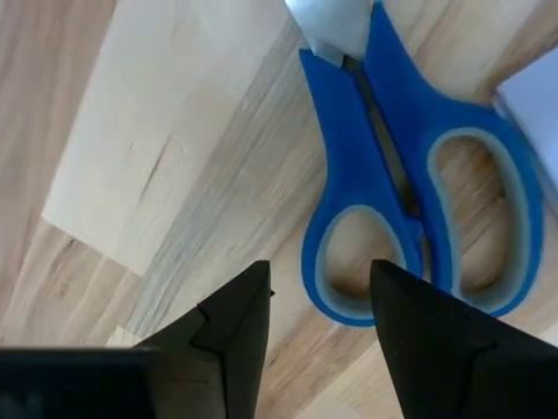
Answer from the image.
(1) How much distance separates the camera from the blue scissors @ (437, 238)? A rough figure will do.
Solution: 11 cm
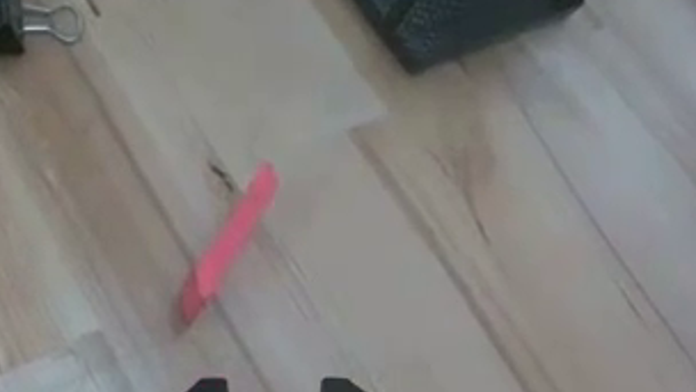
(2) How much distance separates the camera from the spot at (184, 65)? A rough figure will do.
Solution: 25 cm
